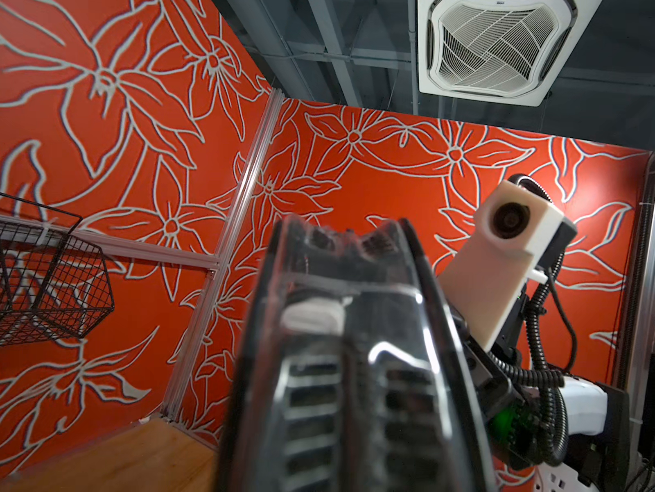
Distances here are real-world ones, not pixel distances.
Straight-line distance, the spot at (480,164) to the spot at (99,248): 85.6 cm.
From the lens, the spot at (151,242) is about 68.2 cm away.
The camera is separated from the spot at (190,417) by 84.5 cm.
